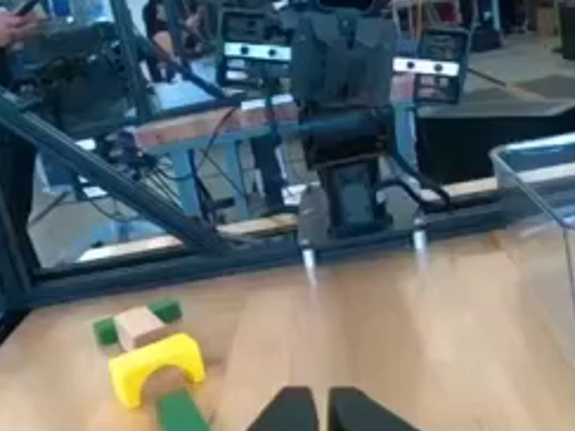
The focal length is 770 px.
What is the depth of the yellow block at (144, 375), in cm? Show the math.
True size ≈ 6.4 cm
Endpoints: (113, 387), (200, 354)
Apparent size = √((200 - 113)² + (387 - 354)²) = 93 px
Depth = focal length × true size / apparent size = 770 × 6.4 / 93 = 53.0 cm
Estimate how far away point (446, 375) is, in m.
0.487
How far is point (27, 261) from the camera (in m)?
0.793
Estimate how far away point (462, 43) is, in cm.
59.5
